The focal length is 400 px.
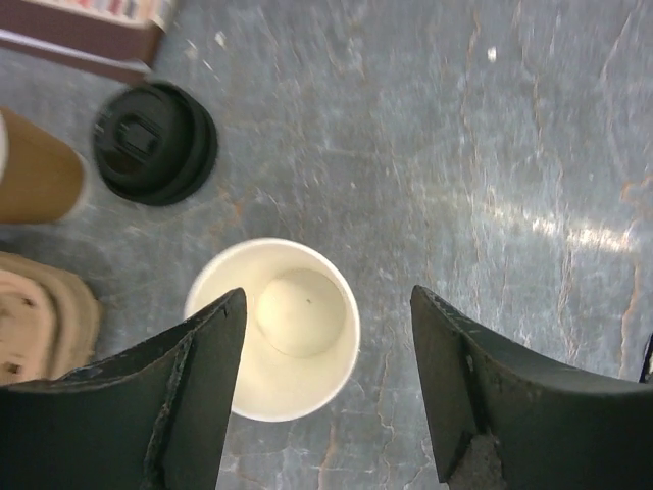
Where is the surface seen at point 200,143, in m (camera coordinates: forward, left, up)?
(0.285, 0.094, 0.073)

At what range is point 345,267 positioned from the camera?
285 mm

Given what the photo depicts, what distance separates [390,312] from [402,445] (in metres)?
0.091

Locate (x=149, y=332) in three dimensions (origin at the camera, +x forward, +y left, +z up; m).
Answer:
(0.297, 0.136, -0.064)

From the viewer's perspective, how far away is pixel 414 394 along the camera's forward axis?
0.274 m

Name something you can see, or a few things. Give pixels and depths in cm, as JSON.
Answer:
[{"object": "round black lid", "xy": [154, 144], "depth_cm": 27.7}]

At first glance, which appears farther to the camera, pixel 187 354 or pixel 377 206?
pixel 377 206

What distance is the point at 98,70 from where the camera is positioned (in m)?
0.315

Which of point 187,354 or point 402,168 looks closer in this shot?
point 187,354

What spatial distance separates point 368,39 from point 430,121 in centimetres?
7.8

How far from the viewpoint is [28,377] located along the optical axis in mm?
222

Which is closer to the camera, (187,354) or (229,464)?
(187,354)

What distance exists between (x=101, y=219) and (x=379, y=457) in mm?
270

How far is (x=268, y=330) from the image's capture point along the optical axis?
282mm

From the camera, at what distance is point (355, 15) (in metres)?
0.297

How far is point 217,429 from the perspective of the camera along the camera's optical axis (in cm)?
11.2

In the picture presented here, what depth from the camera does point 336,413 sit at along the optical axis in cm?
27.9

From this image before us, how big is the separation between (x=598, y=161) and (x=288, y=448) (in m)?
0.293
